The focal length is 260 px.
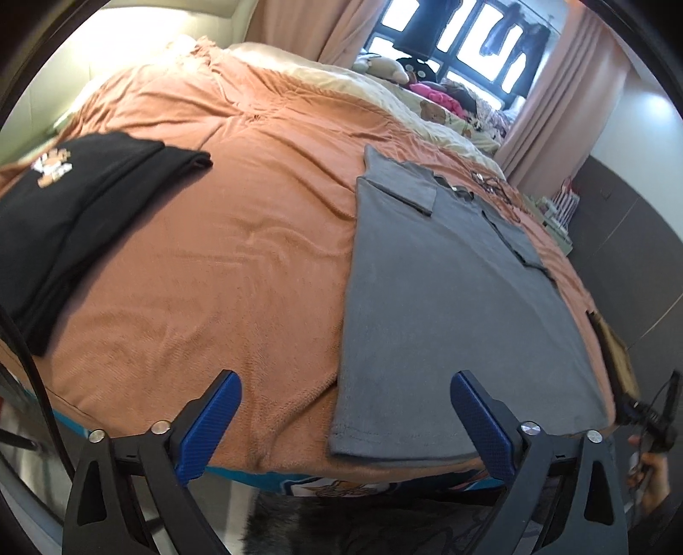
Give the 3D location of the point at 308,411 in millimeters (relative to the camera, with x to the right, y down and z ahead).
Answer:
(-20, 71, 145)

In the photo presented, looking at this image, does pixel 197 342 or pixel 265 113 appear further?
pixel 265 113

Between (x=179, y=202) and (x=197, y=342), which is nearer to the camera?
(x=197, y=342)

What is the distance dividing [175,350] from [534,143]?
206.8cm

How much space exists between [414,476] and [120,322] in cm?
22.1

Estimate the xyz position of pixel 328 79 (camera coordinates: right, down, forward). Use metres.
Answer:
(-0.050, -0.801, 0.734)

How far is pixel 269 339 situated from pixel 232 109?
60.4 centimetres

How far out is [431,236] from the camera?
0.350 meters

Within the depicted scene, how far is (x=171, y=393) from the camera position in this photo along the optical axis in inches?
4.45

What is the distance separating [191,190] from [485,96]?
8.039 feet

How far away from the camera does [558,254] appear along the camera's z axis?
0.724m

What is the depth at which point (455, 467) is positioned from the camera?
150 millimetres

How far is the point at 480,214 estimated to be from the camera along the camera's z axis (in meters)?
0.573

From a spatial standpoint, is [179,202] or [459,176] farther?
[459,176]

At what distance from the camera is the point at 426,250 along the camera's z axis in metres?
0.314

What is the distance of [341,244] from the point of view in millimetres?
262

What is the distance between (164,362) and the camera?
0.122 metres

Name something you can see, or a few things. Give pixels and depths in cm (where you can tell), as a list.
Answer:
- grey T-shirt (452, 308): 25.5 cm
- orange blanket (239, 238): 21.0 cm
- folded black garment (72, 222)
